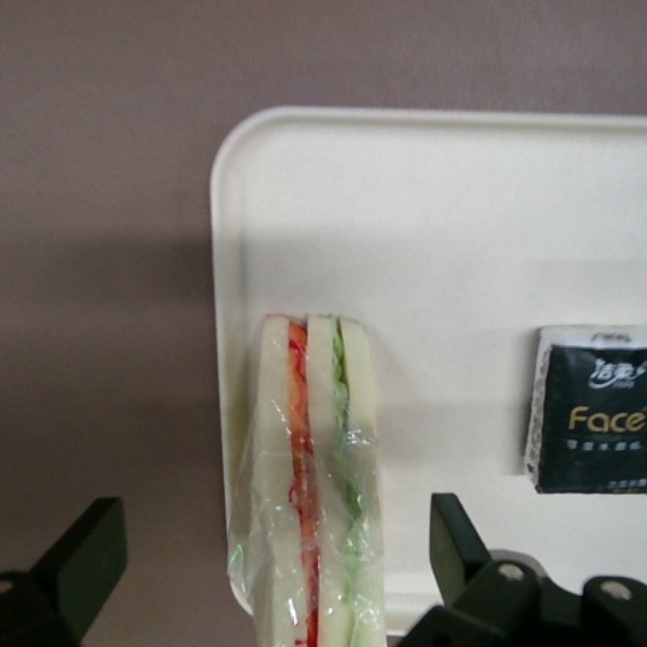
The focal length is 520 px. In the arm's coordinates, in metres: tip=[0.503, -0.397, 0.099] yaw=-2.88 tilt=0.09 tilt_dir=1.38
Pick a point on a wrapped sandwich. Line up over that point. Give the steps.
Wrapped sandwich: at (310, 472)
Spot straight below the gripper: (320, 421)
Gap right in the picture: about -0.003 m
Gap up in the picture: about -0.015 m
Picture right, in the arm's axes = (cos(yaw), sin(yaw)) = (cos(-2.88), sin(-2.88)) = (-0.966, -0.259)
Picture up, in the arm's axes = (-sin(yaw), cos(yaw)) = (0.259, -0.966)
Move = gap right * picture right + gap up * picture up = -0.003 * (-0.966, -0.259) + (-0.015) * (0.259, -0.966) = (-0.001, 0.015) m
Target = tip + move = (0.503, -0.397) + (-0.001, 0.015) = (0.502, -0.382) m
Length of the move = sqrt((-0.001)^2 + 0.015^2) = 0.015 m
Lined up to begin with (within 0.02 m)? 0.015 < 0.02, so yes
